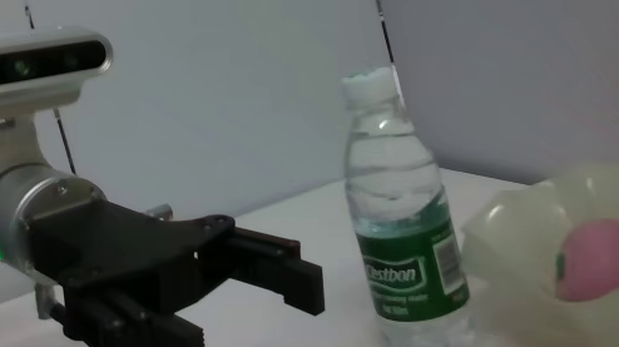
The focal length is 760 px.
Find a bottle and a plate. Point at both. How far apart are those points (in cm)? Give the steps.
Bottle: pixel (402, 241), depth ≈ 44.9 cm
Plate: pixel (531, 248), depth ≈ 52.0 cm
Offset in the image plane ≈ 10.5 cm
Depth offset = 52.0 - 44.9 = 7.1 cm
Distance = √(offset in the image plane² + depth offset²) = √(10.5² + 7.1²) = 12.7 cm
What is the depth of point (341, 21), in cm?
91.3
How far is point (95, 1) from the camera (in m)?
0.831
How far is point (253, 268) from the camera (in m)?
0.333
